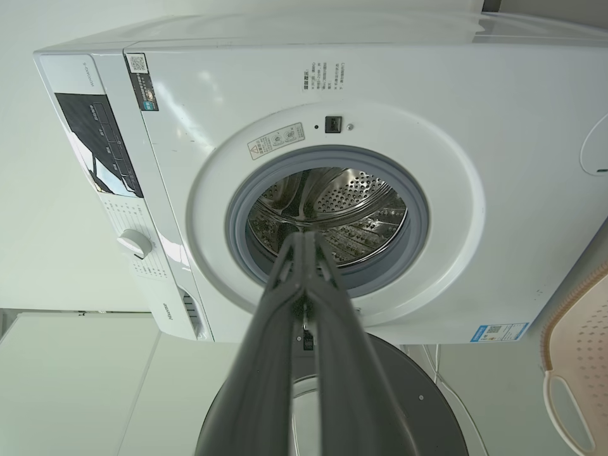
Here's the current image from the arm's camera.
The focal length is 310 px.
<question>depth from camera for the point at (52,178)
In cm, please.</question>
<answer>Looks like 105.4 centimetres.</answer>
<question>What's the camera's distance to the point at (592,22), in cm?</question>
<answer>Approximately 53.0 centimetres.</answer>
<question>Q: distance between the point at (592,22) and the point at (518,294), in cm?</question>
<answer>~51.2 centimetres</answer>
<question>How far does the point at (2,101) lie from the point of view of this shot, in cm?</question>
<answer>Around 89.1 centimetres.</answer>
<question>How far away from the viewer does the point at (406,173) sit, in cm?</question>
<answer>That's 46.2 centimetres.</answer>
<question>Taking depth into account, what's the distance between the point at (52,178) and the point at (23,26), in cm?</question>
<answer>Around 46.8 centimetres.</answer>
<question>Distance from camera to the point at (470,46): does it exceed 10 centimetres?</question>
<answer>Yes.</answer>
